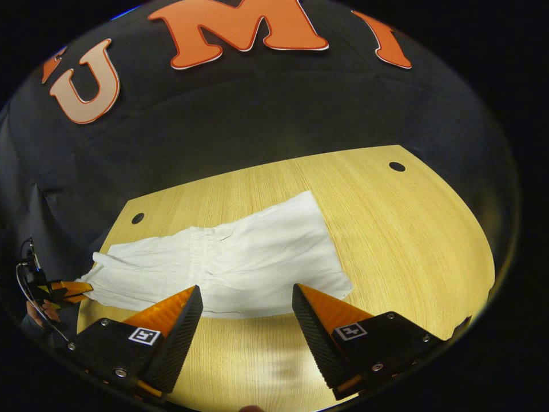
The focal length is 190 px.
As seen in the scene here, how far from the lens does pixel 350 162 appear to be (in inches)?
20.33

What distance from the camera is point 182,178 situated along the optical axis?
0.573m

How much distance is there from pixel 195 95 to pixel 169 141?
176 mm

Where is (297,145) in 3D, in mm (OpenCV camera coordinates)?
(75, -206, 520)

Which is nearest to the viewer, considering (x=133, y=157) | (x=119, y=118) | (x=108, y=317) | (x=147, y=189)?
(x=108, y=317)

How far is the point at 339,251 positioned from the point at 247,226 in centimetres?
18.6

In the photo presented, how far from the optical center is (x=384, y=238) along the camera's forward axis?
12.50 inches

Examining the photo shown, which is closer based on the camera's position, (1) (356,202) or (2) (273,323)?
(2) (273,323)

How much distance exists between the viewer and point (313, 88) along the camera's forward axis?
1.209 ft

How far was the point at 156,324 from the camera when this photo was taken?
0.227ft

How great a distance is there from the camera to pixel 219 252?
1.027 ft

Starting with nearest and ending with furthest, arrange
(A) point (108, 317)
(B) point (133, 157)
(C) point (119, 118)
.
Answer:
(A) point (108, 317)
(C) point (119, 118)
(B) point (133, 157)

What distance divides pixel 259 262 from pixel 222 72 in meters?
0.463

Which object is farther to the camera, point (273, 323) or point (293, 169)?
point (293, 169)

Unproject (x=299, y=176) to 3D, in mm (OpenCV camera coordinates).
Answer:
(73, -93, 506)

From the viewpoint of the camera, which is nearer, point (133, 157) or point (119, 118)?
point (119, 118)

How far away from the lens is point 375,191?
0.418 meters

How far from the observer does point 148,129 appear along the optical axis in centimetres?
37.8

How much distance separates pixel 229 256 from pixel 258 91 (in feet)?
1.389

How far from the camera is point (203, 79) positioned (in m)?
0.305

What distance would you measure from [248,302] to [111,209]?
29.31 inches

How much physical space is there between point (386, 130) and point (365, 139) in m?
0.099

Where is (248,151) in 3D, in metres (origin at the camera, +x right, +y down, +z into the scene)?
(-0.072, -0.184, 0.516)
